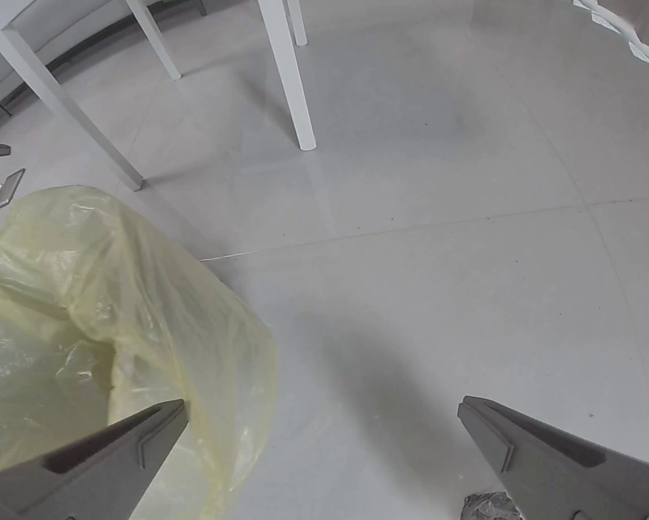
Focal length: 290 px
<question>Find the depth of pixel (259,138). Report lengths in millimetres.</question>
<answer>Around 476 mm.</answer>
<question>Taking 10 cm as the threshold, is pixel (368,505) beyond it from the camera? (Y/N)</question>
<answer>Y.</answer>
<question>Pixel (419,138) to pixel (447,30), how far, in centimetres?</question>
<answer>Approximately 41.9 cm.</answer>
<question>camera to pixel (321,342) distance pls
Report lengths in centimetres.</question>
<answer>It's about 32.6 cm away.</answer>
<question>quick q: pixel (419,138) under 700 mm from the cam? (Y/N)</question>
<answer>Y.</answer>
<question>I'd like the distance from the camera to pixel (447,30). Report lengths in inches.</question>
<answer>22.1 in from the camera.</answer>
